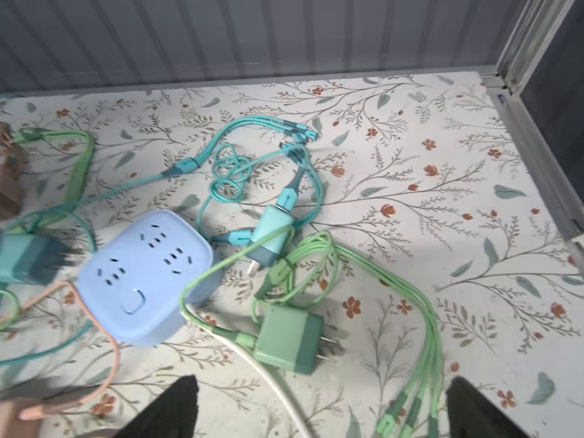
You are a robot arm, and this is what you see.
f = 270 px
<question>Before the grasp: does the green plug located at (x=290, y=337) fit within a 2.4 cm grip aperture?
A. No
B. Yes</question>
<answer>A</answer>
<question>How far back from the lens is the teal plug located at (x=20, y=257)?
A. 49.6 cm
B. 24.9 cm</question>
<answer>B</answer>
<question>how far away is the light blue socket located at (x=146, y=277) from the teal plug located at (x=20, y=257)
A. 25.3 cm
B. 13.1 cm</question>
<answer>B</answer>
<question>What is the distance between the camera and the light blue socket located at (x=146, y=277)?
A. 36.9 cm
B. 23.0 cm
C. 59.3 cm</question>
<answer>B</answer>
